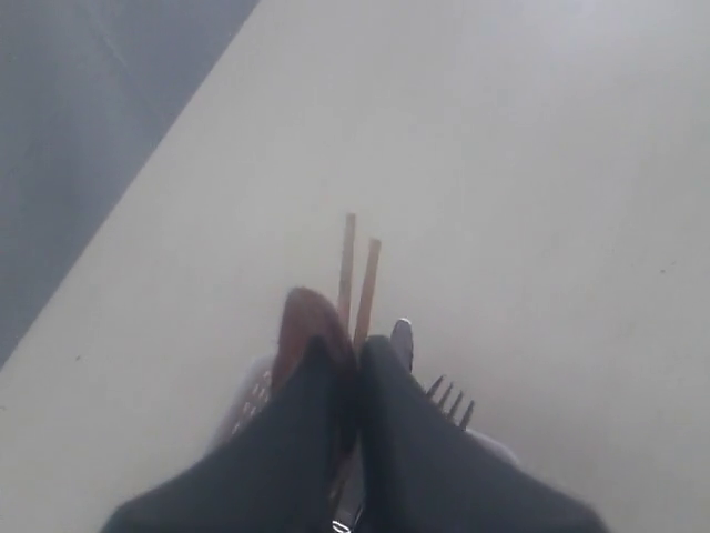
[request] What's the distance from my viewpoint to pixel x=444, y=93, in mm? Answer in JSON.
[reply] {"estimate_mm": 473}
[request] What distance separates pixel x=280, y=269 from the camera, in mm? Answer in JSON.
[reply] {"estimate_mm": 433}
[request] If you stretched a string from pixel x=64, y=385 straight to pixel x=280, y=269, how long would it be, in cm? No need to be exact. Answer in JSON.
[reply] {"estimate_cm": 20}
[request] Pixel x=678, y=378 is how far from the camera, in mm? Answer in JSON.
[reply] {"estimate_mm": 320}
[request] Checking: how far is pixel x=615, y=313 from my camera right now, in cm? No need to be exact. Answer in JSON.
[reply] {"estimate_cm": 35}
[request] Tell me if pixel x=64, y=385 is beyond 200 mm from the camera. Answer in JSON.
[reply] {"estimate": true}
